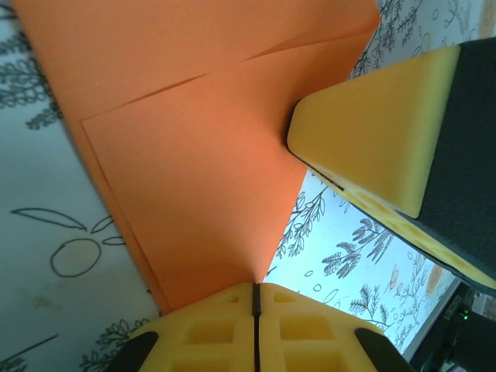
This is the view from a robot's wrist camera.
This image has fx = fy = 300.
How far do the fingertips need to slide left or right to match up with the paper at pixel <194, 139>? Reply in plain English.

The left-right offset of the paper at pixel <194, 139> with respect to the end effector is 0.6 inches left.

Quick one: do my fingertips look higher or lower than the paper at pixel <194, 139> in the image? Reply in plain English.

The fingertips are lower in the image.

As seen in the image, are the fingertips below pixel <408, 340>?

No.

